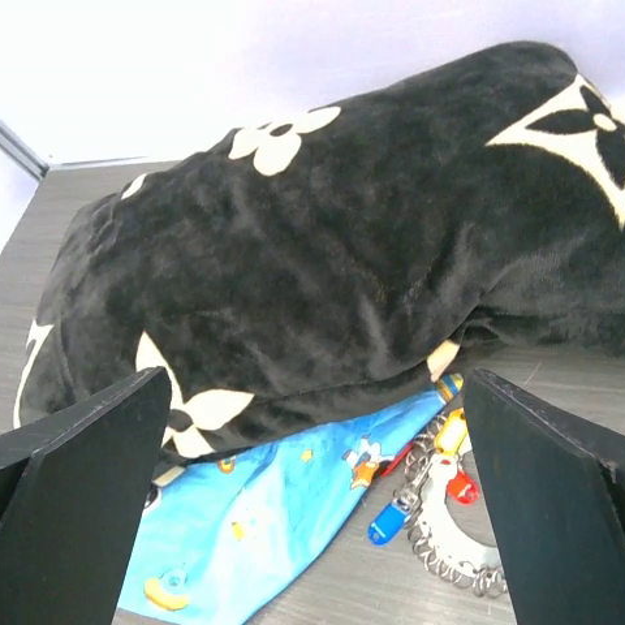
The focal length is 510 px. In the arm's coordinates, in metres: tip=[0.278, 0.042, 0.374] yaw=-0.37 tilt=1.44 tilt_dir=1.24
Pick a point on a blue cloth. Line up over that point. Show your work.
Blue cloth: pixel (238, 526)
Spot straight below the gripper: (451, 548)
Error right in the picture ≈ -0.193 m
Error up in the picture ≈ 0.024 m
Picture right, in the arm's axes = (cos(yaw), sin(yaw)) = (cos(-0.37), sin(-0.37)) = (0.932, -0.362)
Picture up, in the arm's axes = (-sin(yaw), cos(yaw)) = (0.362, 0.932)
Move = error right * picture right + error up * picture up = -0.193 * (0.932, -0.362) + 0.024 * (0.362, 0.932) = (-0.171, 0.092) m
New position = tip + move = (0.278, 0.042) + (-0.171, 0.092) = (0.107, 0.134) m
Distance to move = sqrt((-0.171)^2 + 0.092^2) = 0.194 m
Already lined up (within 0.02 m)? 0.194 >= 0.02, so no
